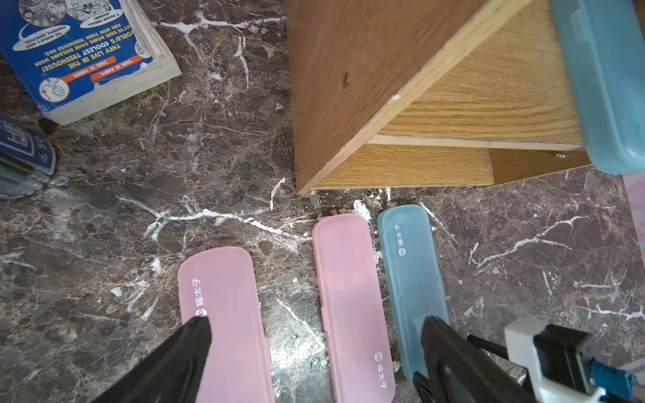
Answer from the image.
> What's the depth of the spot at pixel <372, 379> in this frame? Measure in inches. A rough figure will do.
10 in.
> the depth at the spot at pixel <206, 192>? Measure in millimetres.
About 262 mm from the camera.
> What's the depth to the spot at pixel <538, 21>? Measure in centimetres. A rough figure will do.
Roughly 19 cm.
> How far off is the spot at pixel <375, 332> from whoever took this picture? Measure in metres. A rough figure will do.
0.27 m or so.
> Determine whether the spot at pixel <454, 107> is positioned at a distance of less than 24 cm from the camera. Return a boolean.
true
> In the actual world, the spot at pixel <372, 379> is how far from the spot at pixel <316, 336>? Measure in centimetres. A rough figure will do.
Looks like 8 cm.
